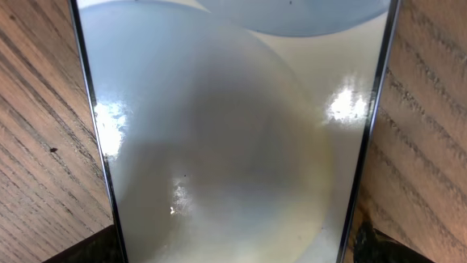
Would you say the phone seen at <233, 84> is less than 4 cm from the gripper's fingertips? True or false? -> False
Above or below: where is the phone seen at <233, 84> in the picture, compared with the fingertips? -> Above
